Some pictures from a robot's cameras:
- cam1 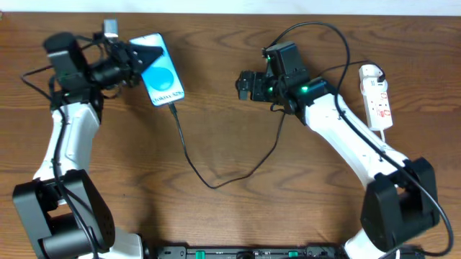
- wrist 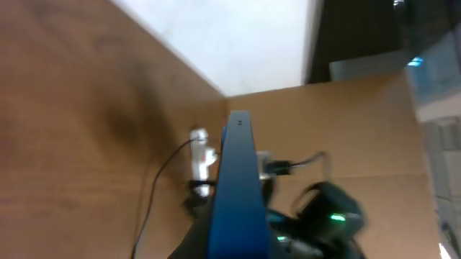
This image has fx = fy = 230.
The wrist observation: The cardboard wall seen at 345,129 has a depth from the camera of ninety-five centimetres.
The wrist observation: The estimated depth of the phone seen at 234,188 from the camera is eight centimetres.
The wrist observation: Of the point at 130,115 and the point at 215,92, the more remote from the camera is the point at 215,92.
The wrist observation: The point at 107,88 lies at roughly thirty-nine centimetres from the camera.
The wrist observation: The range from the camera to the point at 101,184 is thirty-six centimetres.
